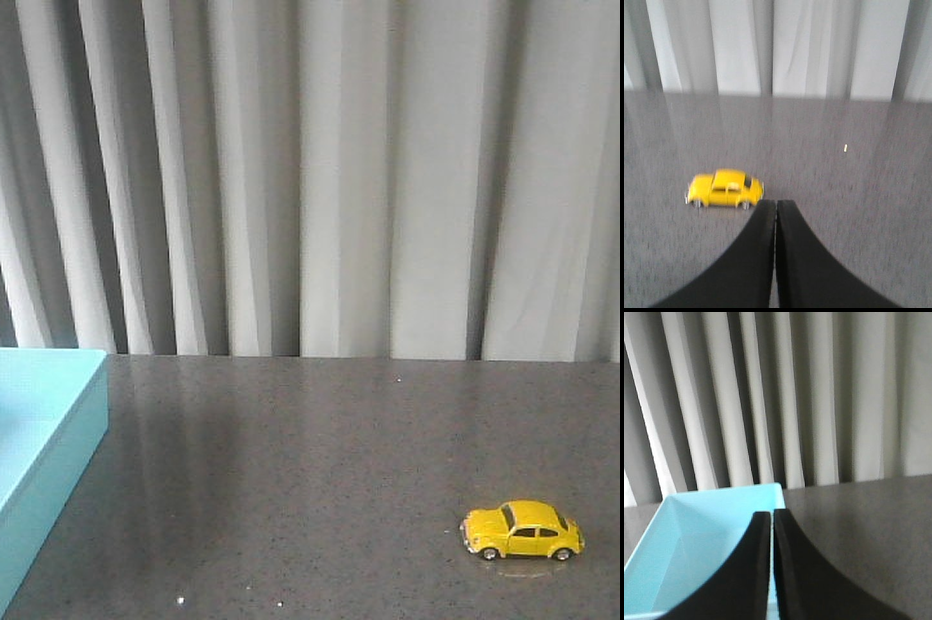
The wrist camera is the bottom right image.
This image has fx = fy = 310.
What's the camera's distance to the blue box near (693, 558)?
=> Around 604 millimeters.
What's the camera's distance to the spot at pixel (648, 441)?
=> Around 803 millimeters.
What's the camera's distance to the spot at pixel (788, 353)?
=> Around 672 millimeters.
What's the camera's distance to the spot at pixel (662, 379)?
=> Around 717 millimeters.
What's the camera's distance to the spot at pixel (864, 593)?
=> Around 68 millimeters.
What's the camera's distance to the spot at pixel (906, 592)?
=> Around 495 millimeters.
